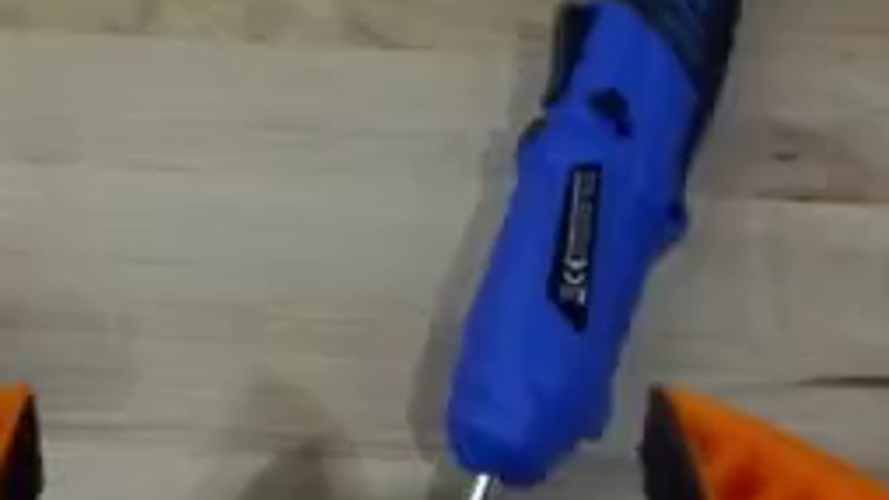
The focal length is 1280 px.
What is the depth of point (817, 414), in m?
0.412
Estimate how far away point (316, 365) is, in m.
0.415
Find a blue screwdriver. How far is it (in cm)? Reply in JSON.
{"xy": [645, 36], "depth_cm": 39.1}
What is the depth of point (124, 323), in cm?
41.8
